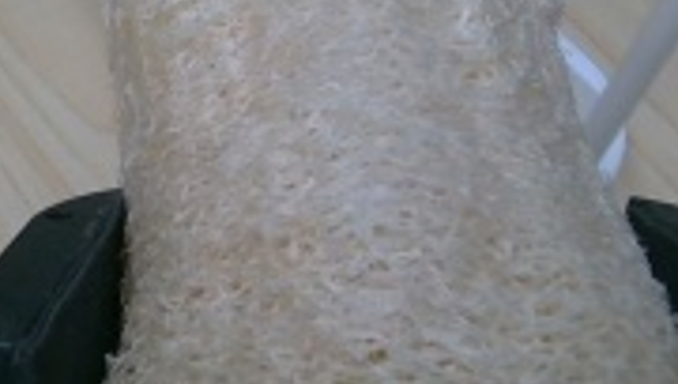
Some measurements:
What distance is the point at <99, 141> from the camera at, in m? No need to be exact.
The point at <99, 141> sits about 0.22 m away.
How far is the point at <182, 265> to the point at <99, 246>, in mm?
My estimate is 10 mm.
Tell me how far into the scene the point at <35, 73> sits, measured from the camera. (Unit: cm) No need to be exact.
It's roughly 22 cm from the lens.
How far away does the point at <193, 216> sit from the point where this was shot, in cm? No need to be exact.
Somewhere near 8 cm.
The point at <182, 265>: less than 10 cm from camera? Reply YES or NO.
YES
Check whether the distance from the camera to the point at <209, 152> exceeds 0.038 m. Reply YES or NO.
YES
